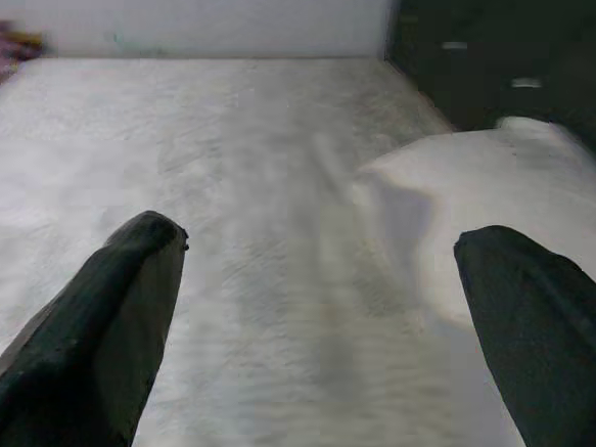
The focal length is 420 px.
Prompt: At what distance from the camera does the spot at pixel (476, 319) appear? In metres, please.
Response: Maybe 0.098 m.

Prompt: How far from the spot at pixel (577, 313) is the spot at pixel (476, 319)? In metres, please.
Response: Roughly 0.033 m in a straight line.

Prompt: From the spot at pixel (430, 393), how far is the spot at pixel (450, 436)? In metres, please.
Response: Somewhere around 0.049 m.

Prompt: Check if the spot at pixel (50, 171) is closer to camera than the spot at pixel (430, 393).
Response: No

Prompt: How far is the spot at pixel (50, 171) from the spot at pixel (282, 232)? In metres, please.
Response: I'd say 0.478 m.

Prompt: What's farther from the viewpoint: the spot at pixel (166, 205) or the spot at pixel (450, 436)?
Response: That would be the spot at pixel (166, 205).

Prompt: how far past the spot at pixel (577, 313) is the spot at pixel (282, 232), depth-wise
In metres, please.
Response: Roughly 0.616 m farther from the camera.

